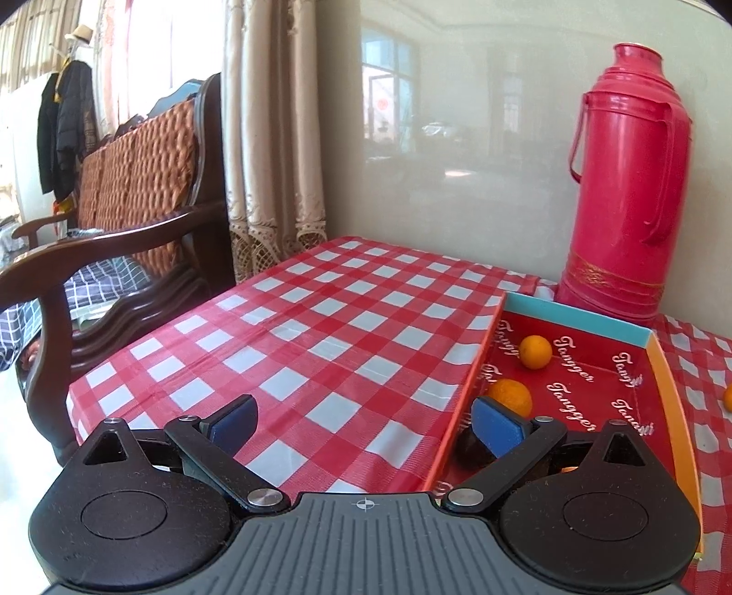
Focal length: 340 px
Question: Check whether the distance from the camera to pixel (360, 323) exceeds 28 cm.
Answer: Yep.

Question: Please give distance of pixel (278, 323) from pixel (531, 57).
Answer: ~53.0 cm.

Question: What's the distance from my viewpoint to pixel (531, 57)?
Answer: ~36.1 cm.

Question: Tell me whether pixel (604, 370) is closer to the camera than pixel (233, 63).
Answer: Yep.

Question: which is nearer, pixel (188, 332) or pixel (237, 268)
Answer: Pixel (188, 332).

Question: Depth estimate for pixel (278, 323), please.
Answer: ~37.2 cm.

